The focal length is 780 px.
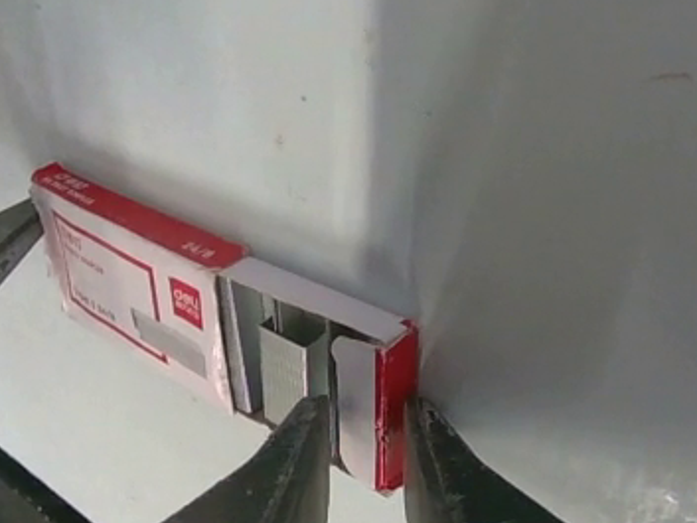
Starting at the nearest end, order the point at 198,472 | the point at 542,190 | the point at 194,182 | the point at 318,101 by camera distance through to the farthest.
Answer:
the point at 542,190 → the point at 318,101 → the point at 194,182 → the point at 198,472

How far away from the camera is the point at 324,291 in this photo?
0.144m

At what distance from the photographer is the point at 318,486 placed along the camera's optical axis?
11.8 cm

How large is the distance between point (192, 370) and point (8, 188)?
3.78 inches

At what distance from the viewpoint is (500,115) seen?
108 mm

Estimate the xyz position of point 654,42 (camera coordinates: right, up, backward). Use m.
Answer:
(0.035, 0.025, -0.090)

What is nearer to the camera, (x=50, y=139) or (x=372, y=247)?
(x=372, y=247)

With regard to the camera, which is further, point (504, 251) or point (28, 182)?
point (28, 182)

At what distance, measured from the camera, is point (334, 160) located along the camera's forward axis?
13.3 centimetres

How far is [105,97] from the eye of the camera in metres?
0.171

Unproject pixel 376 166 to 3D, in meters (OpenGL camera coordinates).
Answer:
(0.005, 0.015, -0.127)

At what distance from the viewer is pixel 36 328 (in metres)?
0.255

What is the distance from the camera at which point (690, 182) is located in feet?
0.307

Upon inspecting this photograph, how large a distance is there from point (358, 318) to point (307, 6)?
2.04 inches

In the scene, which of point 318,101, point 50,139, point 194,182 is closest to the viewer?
point 318,101

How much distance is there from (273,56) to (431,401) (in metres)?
0.067

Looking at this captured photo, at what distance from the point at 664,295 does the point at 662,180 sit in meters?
0.016

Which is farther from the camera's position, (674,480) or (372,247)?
(372,247)

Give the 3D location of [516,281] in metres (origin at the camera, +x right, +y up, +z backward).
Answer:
(0.026, -0.003, -0.117)

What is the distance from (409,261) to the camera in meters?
0.130

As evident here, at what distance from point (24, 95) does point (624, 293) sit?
155 mm

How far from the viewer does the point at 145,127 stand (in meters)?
0.166

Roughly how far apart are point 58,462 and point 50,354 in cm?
6.6
